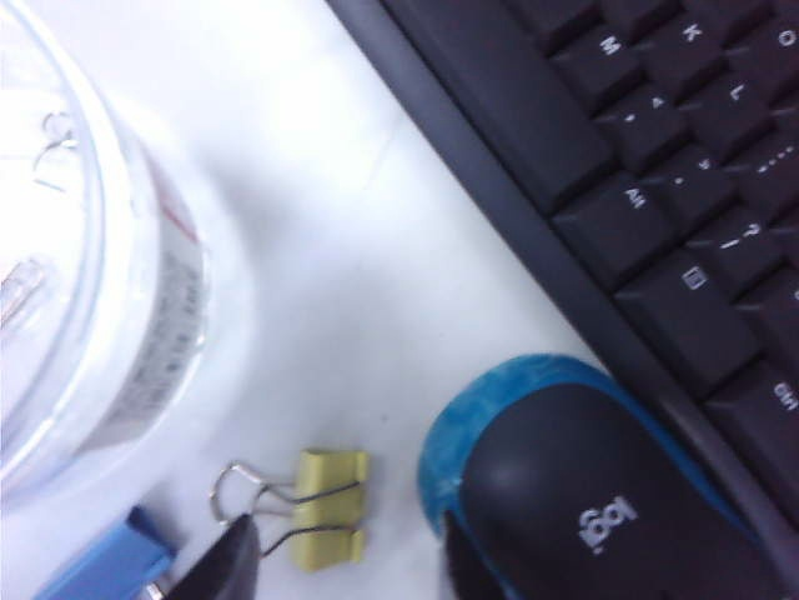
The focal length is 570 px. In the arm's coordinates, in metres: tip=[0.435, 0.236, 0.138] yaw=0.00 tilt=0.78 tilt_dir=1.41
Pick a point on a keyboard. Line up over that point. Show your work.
Keyboard: pixel (619, 134)
Going straight down, the gripper lands at: (342, 489)
Offset right in the image ≈ 0.063 m
Offset up in the image ≈ 0.087 m
Image right, in the arm's axes = (cos(yaw), sin(yaw)) = (cos(0.00), sin(0.00)) = (1.000, 0.000)
Image up, in the arm's axes = (-sin(yaw), cos(yaw)) = (0.000, 1.000)
Move = offset right * image right + offset up * image up = 0.063 * (1.000, 0.000) + 0.087 * (0.000, 1.000) = (0.063, 0.087) m
New position = tip + move = (0.435, 0.236) + (0.063, 0.087) = (0.498, 0.323) m
Length of the move = sqrt(0.063^2 + 0.087^2) = 0.107 m
Lined up before moving (within 0.02 m)? 0.107 >= 0.02, so no
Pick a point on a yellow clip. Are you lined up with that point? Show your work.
Yellow clip: pixel (322, 471)
Going straight down, the gripper lands at: (342, 489)
Offset right in the image ≈ -0.005 m
Offset up in the image ≈ 0.005 m
Image right, in the arm's axes = (cos(yaw), sin(yaw)) = (cos(0.00), sin(0.00)) = (1.000, 0.000)
Image up, in the arm's axes = (-sin(yaw), cos(yaw)) = (0.000, 1.000)
Move = offset right * image right + offset up * image up = -0.005 * (1.000, 0.000) + 0.005 * (0.000, 1.000) = (-0.005, 0.005) m
New position = tip + move = (0.435, 0.236) + (-0.005, 0.005) = (0.430, 0.241) m
Length of the move = sqrt((-0.005)^2 + 0.005^2) = 0.007 m
Lined up (within 0.02 m)? 0.007 < 0.02, so yes
